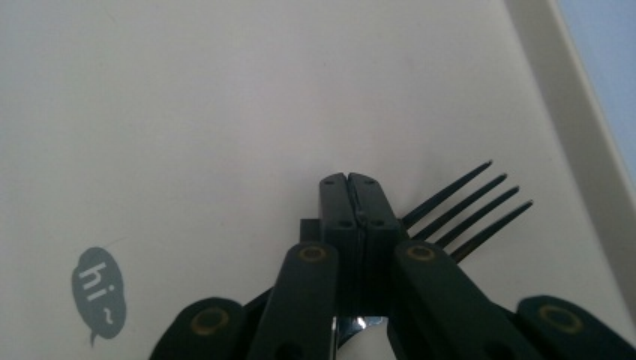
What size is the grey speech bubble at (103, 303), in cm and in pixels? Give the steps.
Physical size ≈ 3.2 cm
Opposite edges: (86, 251), (114, 336)
Size in the image = sqrt((114 - 86)^2 + (336 - 251)^2) = 89 px
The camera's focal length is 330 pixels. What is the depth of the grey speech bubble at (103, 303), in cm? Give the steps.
Depth = focal length * physical size / size in the image = 330 * 3.2 / 89 = 11.9 cm
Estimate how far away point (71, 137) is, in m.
0.124
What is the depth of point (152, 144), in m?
0.123
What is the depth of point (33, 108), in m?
0.125
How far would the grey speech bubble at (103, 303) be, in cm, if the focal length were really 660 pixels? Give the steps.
Depth = focal length * physical size / size in the image = 660 * 3.2 / 89 = 23.7 cm
